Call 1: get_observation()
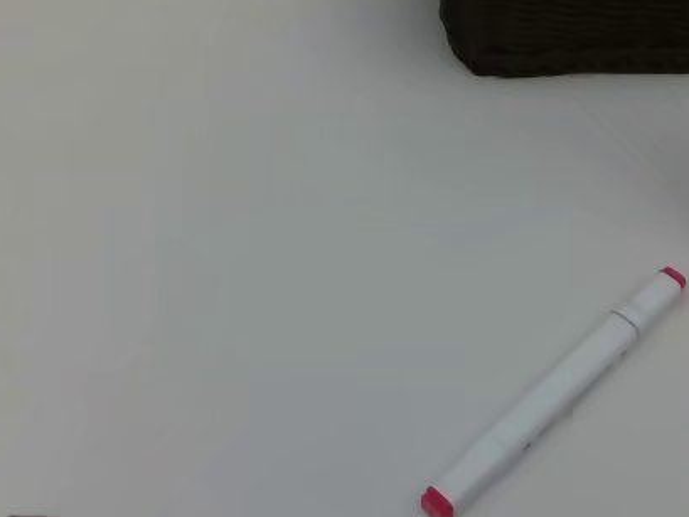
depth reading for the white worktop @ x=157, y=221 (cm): 46
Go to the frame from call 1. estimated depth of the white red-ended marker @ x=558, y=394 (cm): 38
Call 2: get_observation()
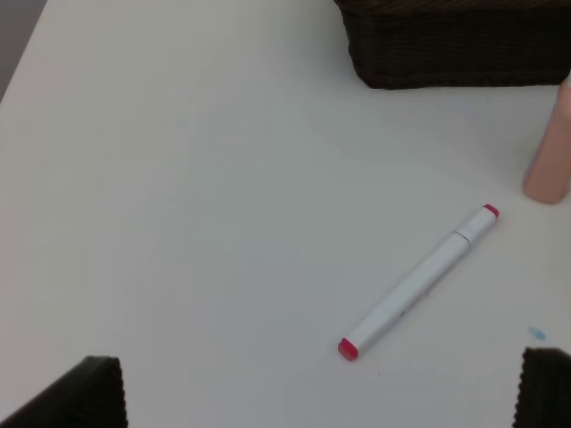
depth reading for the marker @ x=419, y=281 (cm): 38
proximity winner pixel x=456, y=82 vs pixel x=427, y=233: pixel x=427, y=233
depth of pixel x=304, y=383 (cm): 36
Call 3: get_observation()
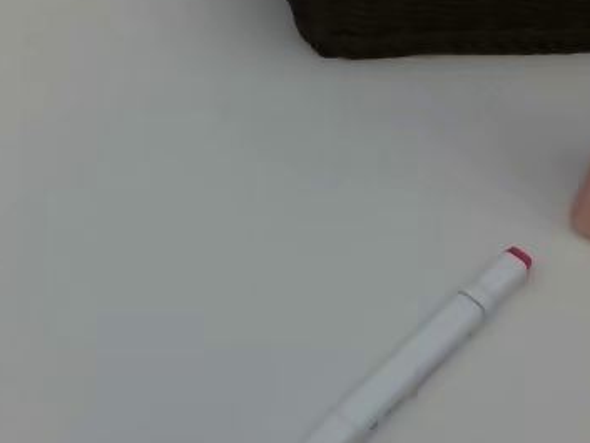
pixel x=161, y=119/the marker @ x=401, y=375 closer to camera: marker @ x=401, y=375
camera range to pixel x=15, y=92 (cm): 50
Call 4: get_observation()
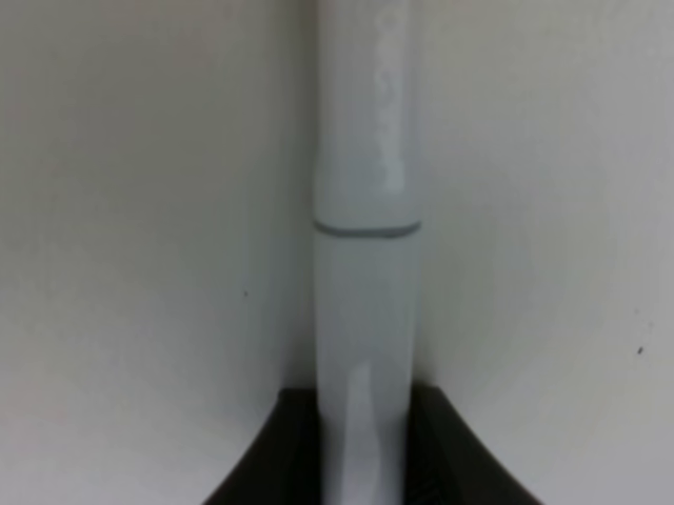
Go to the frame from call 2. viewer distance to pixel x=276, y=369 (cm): 36
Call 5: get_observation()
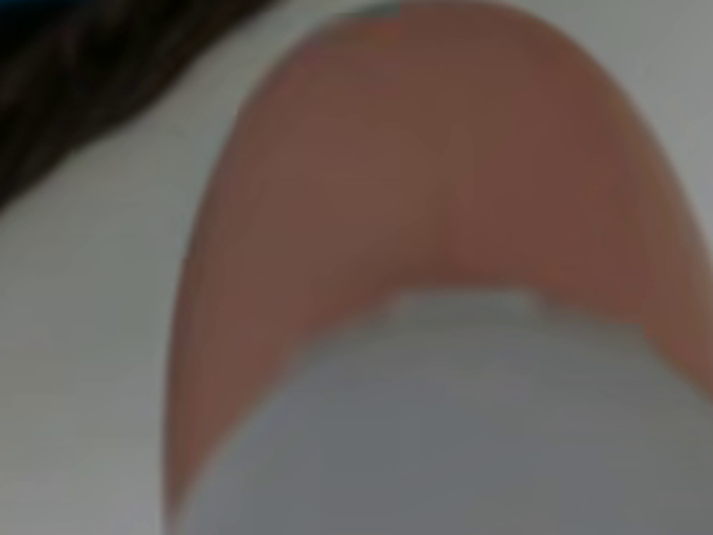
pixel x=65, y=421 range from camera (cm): 30
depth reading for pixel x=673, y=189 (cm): 28
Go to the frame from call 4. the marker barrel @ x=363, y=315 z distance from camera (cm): 9
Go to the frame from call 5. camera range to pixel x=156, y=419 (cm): 30
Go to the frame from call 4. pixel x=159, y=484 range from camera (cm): 12
